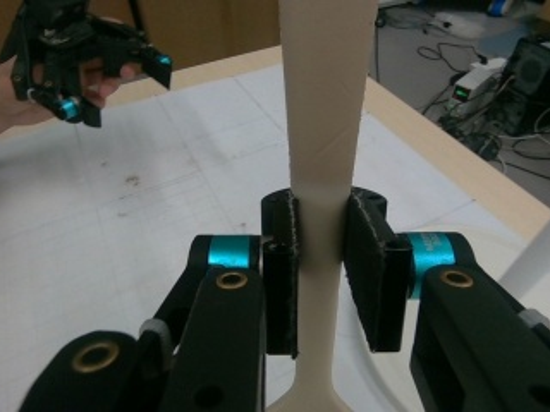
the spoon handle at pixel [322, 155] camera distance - 85 mm
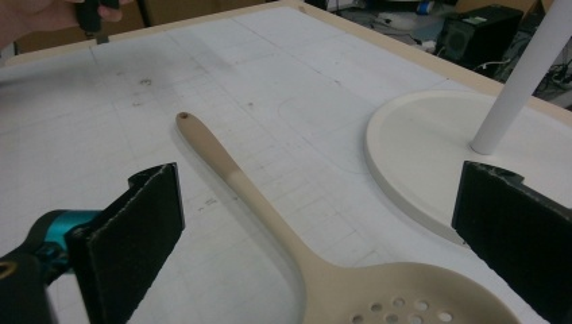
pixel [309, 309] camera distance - 175 mm
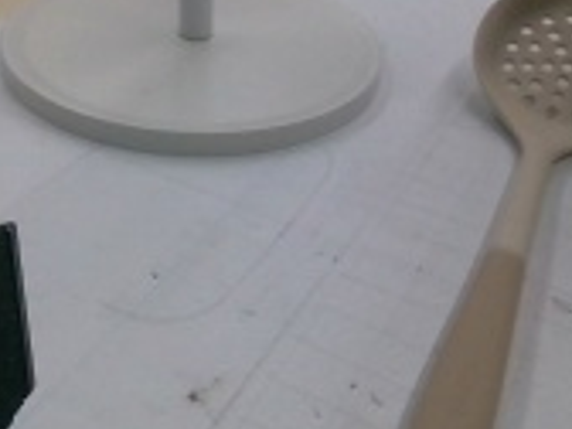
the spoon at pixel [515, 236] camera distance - 304 mm
